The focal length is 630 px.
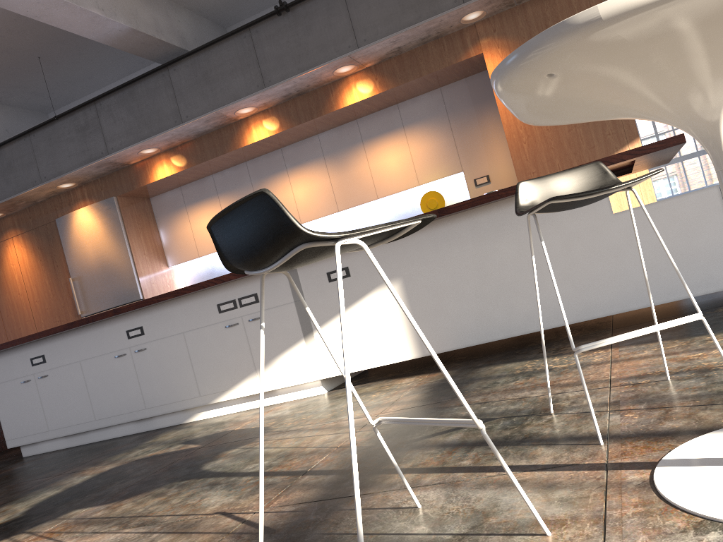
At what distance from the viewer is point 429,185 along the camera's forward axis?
681 cm

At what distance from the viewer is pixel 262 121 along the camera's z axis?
6557 mm

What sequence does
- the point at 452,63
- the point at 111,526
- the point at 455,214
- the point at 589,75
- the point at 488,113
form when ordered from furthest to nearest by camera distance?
the point at 488,113 → the point at 452,63 → the point at 455,214 → the point at 111,526 → the point at 589,75

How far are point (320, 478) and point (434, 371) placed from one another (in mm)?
1820

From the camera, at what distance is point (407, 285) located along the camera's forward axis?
3.94 meters

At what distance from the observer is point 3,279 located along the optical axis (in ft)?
26.3

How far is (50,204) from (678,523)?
319 inches

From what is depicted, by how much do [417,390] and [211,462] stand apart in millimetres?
1130

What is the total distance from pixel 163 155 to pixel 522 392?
5659 mm

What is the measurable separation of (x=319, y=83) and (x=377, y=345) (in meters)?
3.27

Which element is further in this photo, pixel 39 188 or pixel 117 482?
pixel 39 188

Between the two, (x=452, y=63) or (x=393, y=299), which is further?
(x=452, y=63)

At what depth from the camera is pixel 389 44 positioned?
18.6 feet

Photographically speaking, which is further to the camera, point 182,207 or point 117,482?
point 182,207

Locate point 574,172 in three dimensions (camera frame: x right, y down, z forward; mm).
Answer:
(654, -394, 2197)

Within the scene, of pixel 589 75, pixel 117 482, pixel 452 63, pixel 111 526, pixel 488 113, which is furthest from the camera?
pixel 488 113

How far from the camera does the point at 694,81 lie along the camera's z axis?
47.1 inches

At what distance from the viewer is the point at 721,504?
1.23 m

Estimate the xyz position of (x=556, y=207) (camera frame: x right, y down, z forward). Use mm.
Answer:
(535, -246, 1984)

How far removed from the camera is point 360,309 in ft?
13.3

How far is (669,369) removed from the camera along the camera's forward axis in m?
2.42

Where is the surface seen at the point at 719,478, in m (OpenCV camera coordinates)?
(0.72, 0.42, 1.35)

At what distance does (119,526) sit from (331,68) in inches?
183
